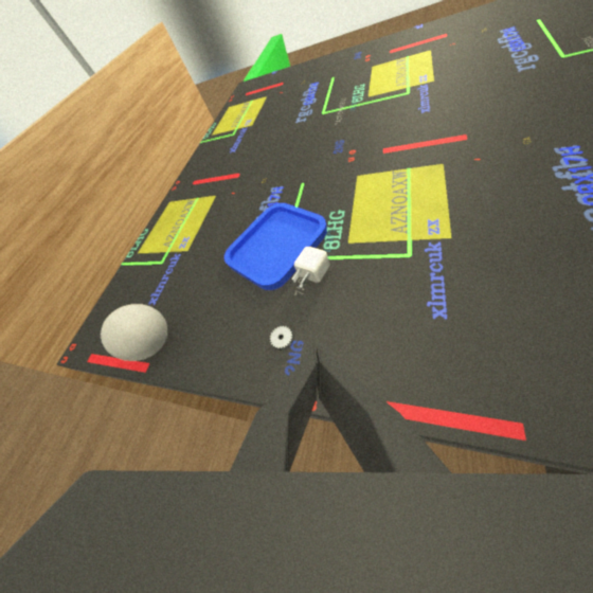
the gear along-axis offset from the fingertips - 106 mm.
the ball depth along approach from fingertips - 112 mm.
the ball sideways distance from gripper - 188 mm to the left.
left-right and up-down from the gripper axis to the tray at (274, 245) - 44 mm to the left / 77 mm up.
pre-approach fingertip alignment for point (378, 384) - 61 mm to the right / 50 mm down.
